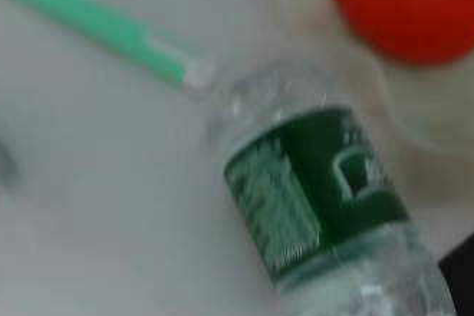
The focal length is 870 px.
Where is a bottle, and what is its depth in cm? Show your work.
Position in the image: (336, 275)
Edges: (289, 312), (420, 243)
Span in pixels = √((420 - 289)² + (312 - 243)²) = 148 px
Actual span ≈ 5.5 cm
Depth = focal length · actual span / span in pixels = 870 · 5.5 / 148 = 32.3 cm
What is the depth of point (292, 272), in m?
0.33
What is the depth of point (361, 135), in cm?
33.9
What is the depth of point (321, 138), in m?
0.33
